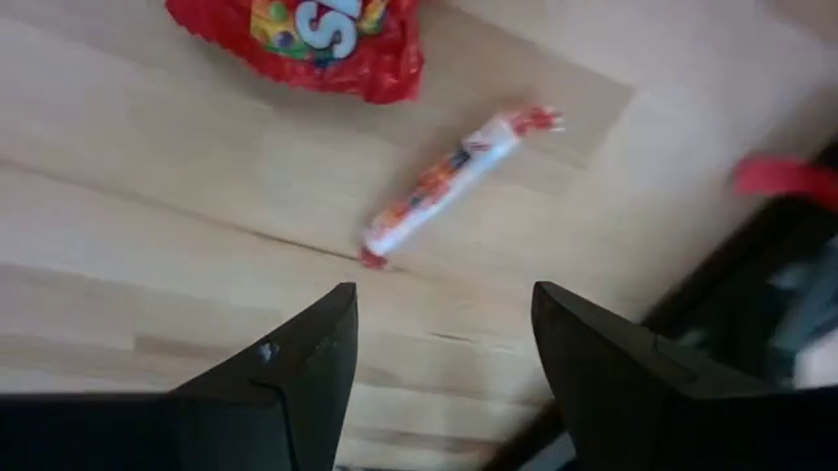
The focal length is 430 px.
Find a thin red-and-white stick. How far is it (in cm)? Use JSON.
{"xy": [451, 177], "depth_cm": 14.4}
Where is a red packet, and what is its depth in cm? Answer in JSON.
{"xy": [314, 38], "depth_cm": 10.5}
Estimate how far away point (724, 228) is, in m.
0.175
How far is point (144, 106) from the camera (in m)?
0.128
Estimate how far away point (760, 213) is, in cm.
17.0
